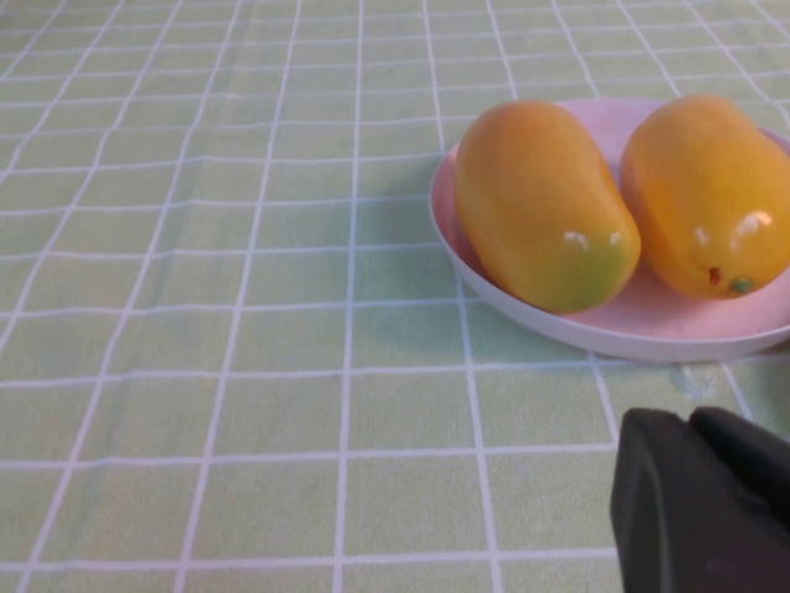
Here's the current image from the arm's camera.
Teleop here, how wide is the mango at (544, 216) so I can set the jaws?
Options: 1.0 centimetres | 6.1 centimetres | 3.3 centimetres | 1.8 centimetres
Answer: 6.1 centimetres
